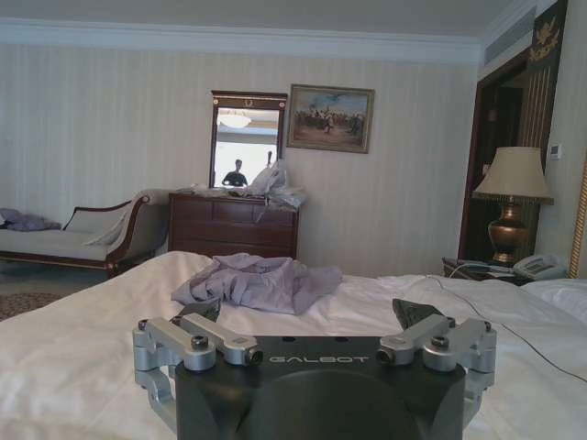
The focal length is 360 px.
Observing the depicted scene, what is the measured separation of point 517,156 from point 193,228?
2482 mm

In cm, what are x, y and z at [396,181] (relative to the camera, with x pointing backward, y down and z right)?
(-349.6, -40.3, 104.4)

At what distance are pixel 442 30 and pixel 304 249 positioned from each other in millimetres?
2389

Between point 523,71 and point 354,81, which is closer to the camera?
point 523,71

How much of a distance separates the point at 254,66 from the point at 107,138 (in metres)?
1.678

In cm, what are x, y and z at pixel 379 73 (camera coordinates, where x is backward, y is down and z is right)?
(-342.6, -142.5, 86.0)

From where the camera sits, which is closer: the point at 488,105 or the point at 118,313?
the point at 118,313

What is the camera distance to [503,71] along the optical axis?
2.849 meters

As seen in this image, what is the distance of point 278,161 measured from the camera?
130.09 inches

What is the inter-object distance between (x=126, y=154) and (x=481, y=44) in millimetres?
3600

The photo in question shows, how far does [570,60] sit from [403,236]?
188.7 centimetres

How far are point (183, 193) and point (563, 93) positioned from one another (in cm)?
282.1

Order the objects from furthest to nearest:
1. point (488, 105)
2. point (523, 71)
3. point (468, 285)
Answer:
point (488, 105) > point (523, 71) > point (468, 285)

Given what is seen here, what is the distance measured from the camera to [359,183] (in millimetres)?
3528

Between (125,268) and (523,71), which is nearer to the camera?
(523,71)

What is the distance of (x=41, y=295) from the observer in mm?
2823

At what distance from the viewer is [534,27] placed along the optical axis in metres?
2.443

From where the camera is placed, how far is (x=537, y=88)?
2.350 meters

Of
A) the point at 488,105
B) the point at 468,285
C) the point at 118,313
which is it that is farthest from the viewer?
the point at 488,105

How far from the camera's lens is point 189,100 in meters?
3.586

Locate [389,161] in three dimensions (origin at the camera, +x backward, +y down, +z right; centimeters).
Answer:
(-348.5, -58.9, 96.9)

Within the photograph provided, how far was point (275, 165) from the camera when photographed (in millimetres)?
3216

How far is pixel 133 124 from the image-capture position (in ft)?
11.978
